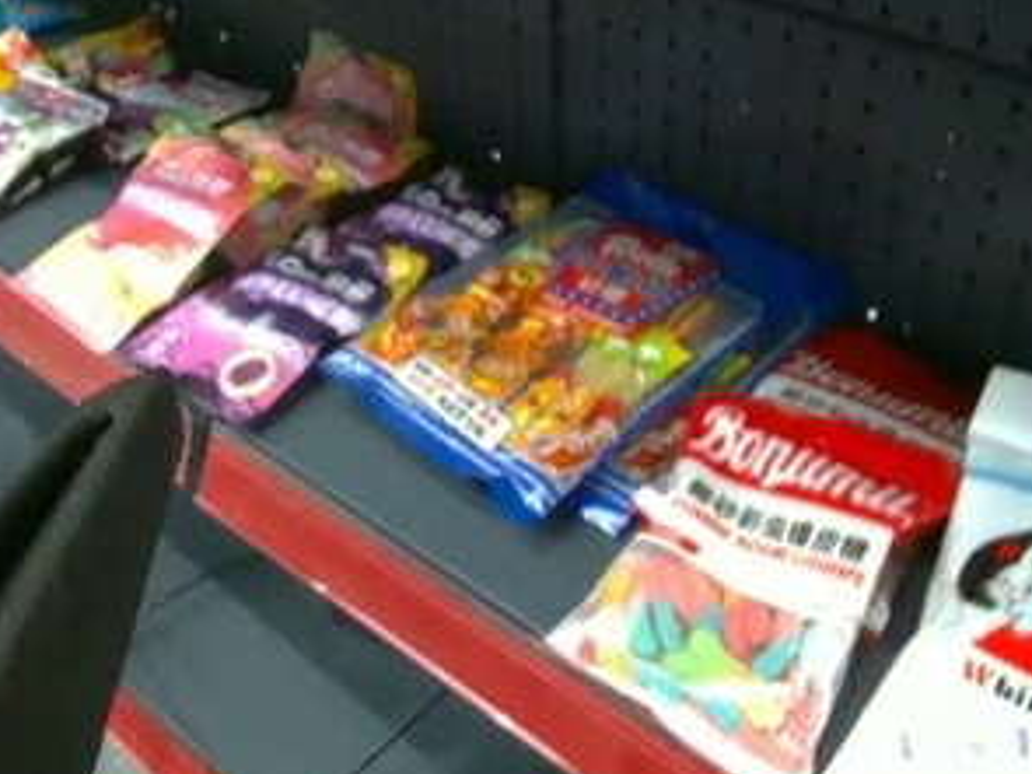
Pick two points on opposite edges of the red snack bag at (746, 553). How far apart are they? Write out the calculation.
Actual span ≈ 11.7 cm
Opposite edges: (646, 490), (861, 627)
Span in pixels = √((861 - 646)² + (627 - 490)²) = 255 px
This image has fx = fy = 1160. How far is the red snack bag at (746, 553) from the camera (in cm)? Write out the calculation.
Distance from the camera = focal length × actual span / span in pixels = 1160 × 11.7 / 255 = 53.2 cm
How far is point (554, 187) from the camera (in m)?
0.794
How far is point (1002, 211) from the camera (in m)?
0.585
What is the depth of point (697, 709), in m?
0.477
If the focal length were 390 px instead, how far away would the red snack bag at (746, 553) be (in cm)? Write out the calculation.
Distance from the camera = focal length × actual span / span in pixels = 390 × 11.7 / 255 = 17.9 cm
